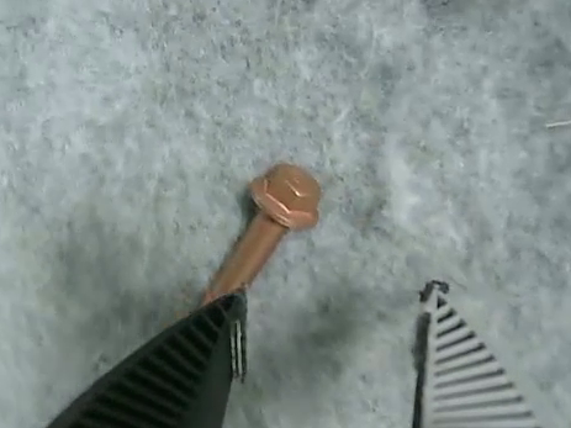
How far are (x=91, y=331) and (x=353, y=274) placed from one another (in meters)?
0.10

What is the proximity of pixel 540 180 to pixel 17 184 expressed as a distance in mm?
169

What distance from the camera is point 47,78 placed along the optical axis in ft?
0.59

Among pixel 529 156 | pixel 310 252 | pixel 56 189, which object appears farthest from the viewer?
pixel 56 189

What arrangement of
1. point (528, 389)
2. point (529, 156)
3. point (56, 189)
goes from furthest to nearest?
1. point (56, 189)
2. point (529, 156)
3. point (528, 389)

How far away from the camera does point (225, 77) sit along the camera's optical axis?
16.0 cm

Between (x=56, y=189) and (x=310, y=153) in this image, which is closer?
(x=310, y=153)

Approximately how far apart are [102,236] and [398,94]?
0.356ft

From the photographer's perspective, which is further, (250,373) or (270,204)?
(250,373)

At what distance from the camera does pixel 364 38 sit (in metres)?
0.15

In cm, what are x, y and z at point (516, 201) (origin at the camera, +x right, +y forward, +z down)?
(6.0, 14.6, -0.3)

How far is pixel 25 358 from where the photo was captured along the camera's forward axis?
21.8 centimetres

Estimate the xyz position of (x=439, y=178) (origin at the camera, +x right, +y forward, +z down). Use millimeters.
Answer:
(41, 150, -10)

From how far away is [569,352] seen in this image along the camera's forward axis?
0.15 metres

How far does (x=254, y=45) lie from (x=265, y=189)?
1.59 inches

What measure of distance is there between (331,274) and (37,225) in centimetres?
10.8

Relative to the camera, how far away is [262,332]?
178mm

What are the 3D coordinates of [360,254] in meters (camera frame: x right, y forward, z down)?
(0.022, 0.162, 0.012)

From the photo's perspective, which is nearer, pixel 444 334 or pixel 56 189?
pixel 444 334

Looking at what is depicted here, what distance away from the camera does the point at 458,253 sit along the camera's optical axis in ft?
0.50

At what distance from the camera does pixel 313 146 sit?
158 mm

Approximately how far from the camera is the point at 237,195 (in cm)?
16.9

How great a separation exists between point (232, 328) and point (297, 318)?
0.182 ft
